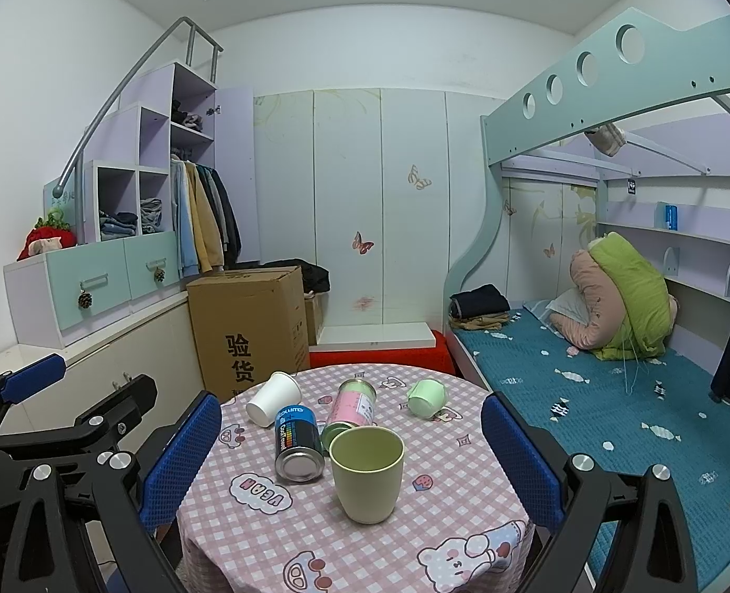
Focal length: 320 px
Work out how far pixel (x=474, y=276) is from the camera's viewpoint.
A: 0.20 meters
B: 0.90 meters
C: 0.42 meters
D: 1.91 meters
D: 1.91 meters
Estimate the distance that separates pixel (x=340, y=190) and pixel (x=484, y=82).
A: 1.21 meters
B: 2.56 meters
A: 1.21 meters
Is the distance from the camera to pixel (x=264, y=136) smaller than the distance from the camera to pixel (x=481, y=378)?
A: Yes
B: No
B: No
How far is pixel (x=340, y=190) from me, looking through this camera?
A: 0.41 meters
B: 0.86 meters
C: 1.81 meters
C: 1.81 meters
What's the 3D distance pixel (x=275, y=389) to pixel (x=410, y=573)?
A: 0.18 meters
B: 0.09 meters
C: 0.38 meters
C: 0.38 meters
